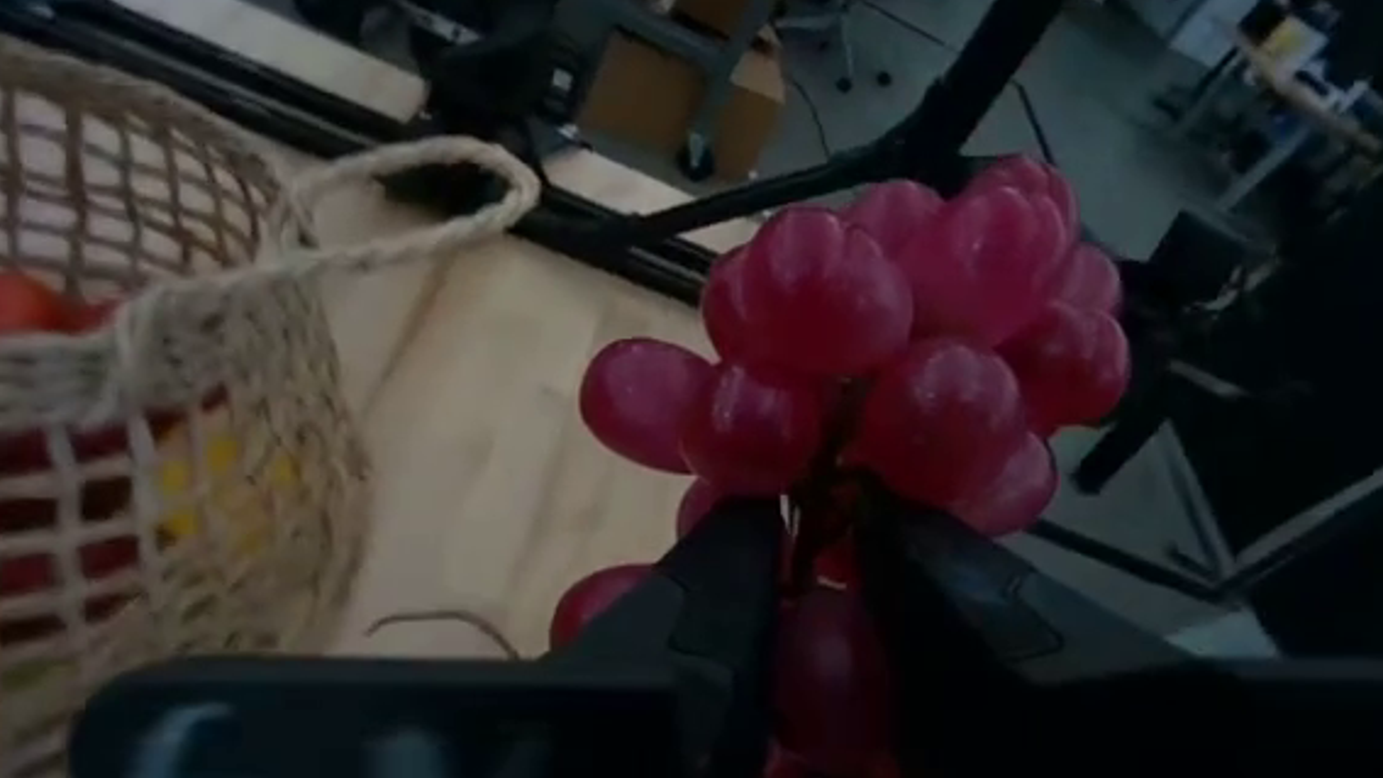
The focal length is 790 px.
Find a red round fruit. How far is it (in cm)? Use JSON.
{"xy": [642, 379], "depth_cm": 10.7}
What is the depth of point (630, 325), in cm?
76.4
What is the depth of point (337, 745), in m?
0.034
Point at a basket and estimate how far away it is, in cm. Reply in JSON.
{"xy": [167, 464], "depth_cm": 29.9}
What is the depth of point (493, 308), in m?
0.691
